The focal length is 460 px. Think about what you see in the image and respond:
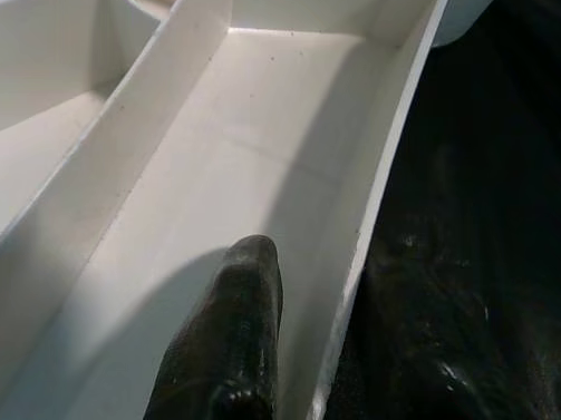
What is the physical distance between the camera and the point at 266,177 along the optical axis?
5.41 inches

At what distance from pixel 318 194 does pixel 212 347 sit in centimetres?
7.6

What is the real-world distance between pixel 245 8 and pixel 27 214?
113 millimetres

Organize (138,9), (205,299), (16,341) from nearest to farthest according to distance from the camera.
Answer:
(205,299), (16,341), (138,9)

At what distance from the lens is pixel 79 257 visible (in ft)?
0.378

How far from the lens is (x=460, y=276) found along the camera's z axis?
13.0 centimetres

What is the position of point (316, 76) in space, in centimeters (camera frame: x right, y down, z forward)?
(1.3, -4.8, 16.1)

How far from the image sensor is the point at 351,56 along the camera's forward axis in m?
0.159

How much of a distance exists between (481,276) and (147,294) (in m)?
0.093

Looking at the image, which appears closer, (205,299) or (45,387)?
(205,299)

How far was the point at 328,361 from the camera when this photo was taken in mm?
76

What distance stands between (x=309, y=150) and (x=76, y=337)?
8.5 centimetres

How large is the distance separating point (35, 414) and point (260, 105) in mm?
110

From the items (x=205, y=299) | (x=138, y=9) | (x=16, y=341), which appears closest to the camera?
(x=205, y=299)

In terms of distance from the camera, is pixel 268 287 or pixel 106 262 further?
pixel 106 262

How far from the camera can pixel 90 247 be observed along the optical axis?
0.119 metres

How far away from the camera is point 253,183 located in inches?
5.34

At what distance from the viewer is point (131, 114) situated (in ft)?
0.400

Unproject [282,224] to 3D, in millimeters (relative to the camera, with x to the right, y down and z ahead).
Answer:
(1, 4, 127)

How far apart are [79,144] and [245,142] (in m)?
0.054

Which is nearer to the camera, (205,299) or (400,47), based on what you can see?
(205,299)

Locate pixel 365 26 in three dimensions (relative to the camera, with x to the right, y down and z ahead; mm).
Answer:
(29, -64, 154)

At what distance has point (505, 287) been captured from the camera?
0.432 feet
